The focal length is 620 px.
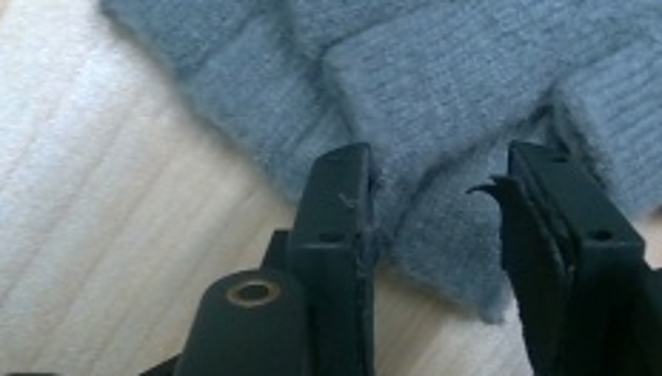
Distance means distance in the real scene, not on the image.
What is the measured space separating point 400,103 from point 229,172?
35mm

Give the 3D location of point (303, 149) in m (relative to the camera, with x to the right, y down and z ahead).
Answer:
(-0.004, -0.007, 0.114)

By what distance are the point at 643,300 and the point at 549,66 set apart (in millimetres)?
59

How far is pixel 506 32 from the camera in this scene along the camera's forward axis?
115mm

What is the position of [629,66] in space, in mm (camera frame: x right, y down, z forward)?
(58, -23, 114)

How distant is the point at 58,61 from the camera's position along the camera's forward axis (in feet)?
0.390

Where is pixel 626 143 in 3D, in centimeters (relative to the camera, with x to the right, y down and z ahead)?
(5.6, -0.8, 11.3)

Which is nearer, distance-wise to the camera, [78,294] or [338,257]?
[338,257]

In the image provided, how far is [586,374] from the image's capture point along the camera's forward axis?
0.255ft

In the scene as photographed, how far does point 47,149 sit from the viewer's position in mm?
116

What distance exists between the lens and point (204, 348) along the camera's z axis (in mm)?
66

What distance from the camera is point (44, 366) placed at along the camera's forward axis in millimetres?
111

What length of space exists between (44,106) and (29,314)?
37mm

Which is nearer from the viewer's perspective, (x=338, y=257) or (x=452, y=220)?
(x=338, y=257)

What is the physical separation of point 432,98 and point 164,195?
51 millimetres

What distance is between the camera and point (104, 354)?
0.112 meters

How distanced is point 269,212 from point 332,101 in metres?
0.024

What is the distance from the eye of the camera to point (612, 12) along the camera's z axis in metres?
0.117

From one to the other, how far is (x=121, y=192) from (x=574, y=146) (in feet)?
0.273

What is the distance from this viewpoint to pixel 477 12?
0.116 m
